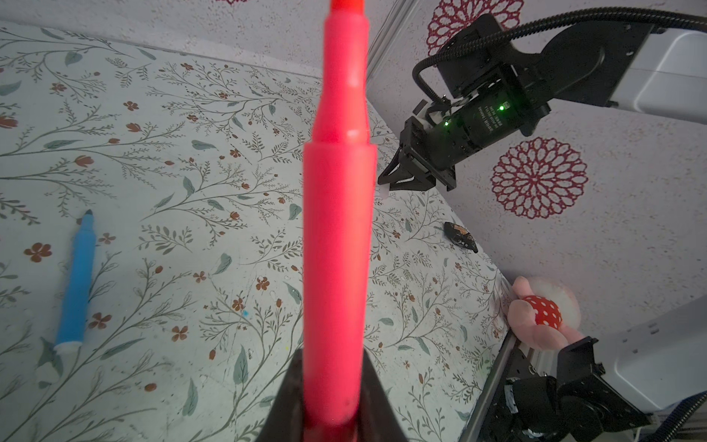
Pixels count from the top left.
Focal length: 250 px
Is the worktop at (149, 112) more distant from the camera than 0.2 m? yes
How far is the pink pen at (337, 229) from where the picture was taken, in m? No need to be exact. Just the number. 0.05
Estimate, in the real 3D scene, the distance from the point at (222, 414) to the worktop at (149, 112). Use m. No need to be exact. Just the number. 0.37
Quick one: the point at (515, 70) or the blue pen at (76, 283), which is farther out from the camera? point at (515, 70)
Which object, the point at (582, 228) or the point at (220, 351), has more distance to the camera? point at (582, 228)
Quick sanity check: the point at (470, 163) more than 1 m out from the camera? no
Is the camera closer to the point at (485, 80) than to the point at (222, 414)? no
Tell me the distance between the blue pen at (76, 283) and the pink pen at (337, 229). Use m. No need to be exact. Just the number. 0.27
